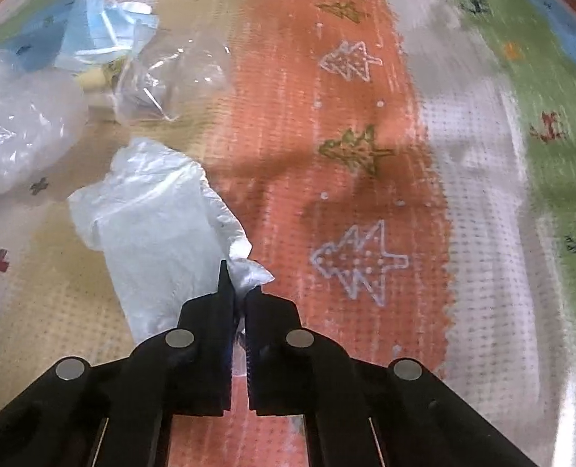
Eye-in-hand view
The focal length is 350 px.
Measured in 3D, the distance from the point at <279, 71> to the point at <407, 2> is 15.3 centimetres.
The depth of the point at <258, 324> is 9.1 centimetres.
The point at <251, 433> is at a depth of 11.8 centimetres.
